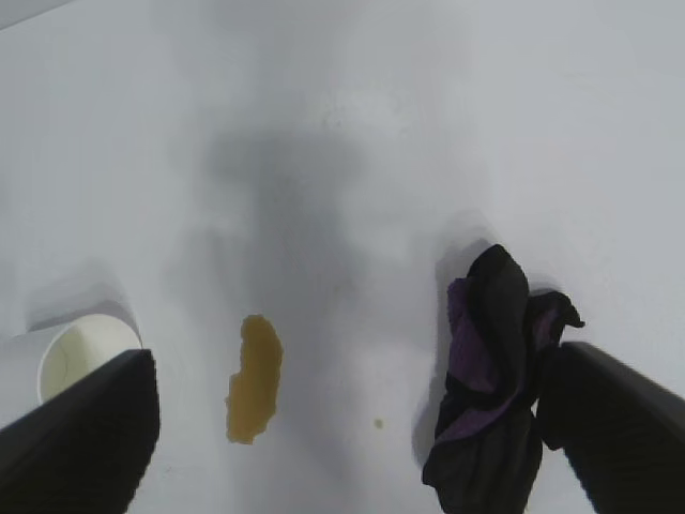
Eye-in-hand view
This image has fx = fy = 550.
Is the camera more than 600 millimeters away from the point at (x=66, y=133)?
No
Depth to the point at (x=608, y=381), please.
Looks like 100 millimeters.
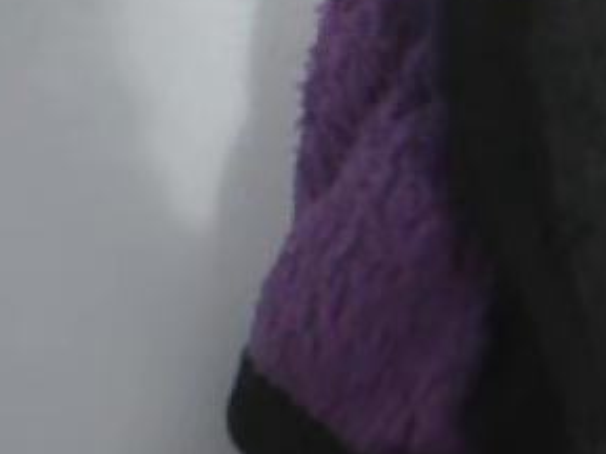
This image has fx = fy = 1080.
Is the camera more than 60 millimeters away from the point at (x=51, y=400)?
Yes
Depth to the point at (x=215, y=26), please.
Looks like 135 millimeters.
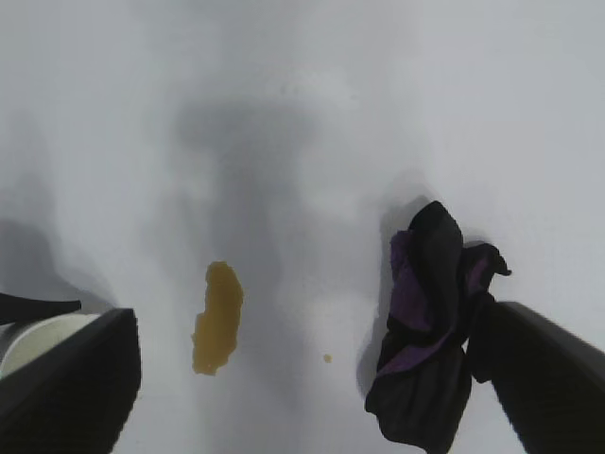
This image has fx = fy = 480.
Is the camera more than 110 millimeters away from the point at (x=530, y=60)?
Yes
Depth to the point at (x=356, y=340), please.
Looks like 291 millimeters.
